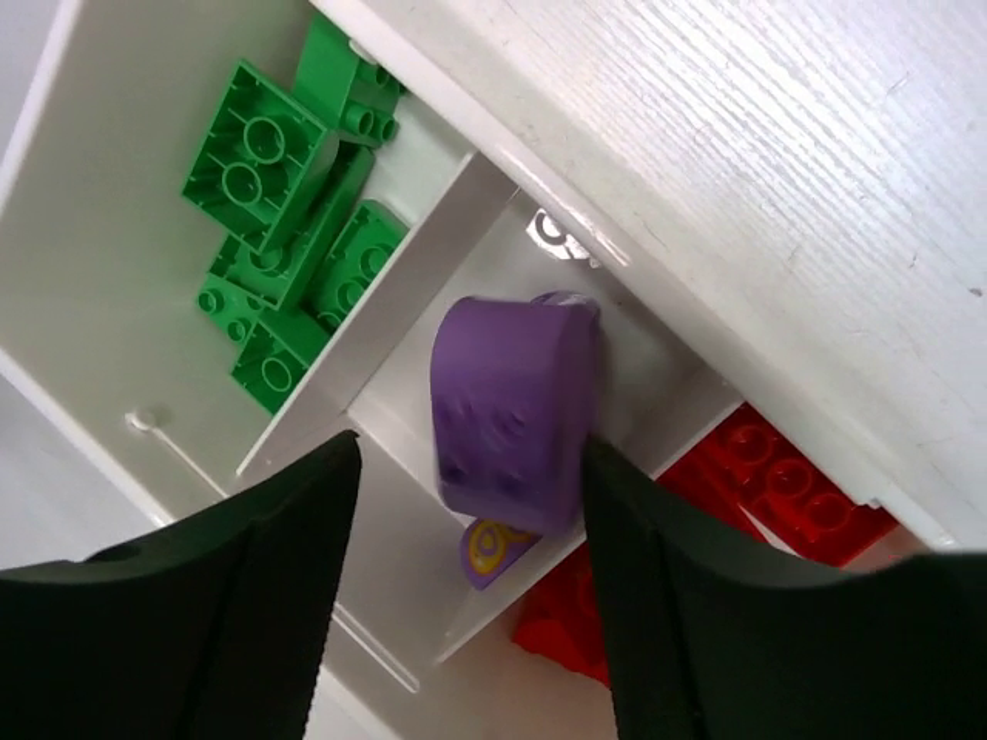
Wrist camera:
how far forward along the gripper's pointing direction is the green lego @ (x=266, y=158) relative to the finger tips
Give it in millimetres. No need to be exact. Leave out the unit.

84

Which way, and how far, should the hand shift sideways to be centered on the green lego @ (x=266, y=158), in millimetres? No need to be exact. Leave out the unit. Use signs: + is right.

-63

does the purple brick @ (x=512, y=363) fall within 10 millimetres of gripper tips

No.

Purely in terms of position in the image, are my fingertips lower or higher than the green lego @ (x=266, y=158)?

Lower.

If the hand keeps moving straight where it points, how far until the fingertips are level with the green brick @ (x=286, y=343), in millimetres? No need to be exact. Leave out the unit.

57

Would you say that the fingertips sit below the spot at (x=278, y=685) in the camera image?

No.

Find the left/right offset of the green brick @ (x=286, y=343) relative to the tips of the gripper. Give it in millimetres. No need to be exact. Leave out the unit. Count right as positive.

-65

